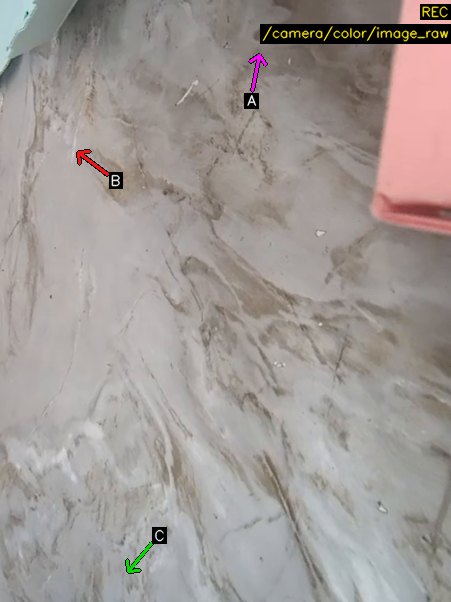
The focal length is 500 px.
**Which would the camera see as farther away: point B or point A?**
point B

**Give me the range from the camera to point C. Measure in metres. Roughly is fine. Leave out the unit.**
0.31

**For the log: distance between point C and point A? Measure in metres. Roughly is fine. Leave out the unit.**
0.28

